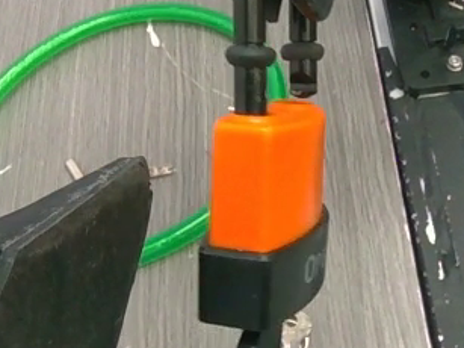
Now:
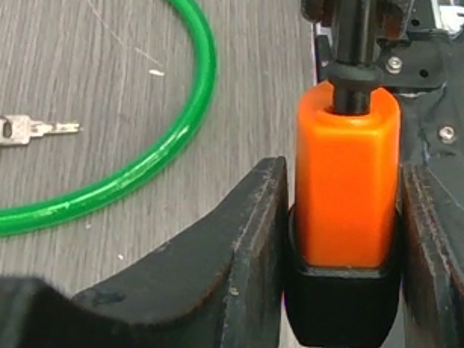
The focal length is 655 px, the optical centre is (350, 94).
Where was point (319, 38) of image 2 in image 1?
[381, 50]
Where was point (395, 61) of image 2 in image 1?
[455, 59]
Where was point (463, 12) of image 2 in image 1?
out of view
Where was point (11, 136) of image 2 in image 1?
hidden
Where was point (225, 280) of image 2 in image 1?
on the gripper
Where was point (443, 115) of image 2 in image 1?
out of view
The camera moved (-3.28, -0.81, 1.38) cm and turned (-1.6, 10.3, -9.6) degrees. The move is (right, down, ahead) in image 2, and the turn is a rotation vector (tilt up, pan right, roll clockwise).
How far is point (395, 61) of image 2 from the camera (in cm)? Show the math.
In image 1: (455, 59)
Lens distortion: small
Without the rotation = (455, 59) rotated by (1.6, -10.3, 9.6) degrees = (343, 49)
Disparity in x = 343 - 395 = -52 px
Pixels from centre = 343 - 350 = -7 px
Depth = (focal length * move right - pixels from centre * move ahead) / disparity = (655 * (-3.28) - (-7) * 1.38) / (-52) = (-2148.4 - (-9.66)) / (-52) = -2138.74 / (-52) = 41.1 cm
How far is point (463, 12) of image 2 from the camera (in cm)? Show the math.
In image 1: out of view, so can't triangulate
Depth ~ 46.2 cm
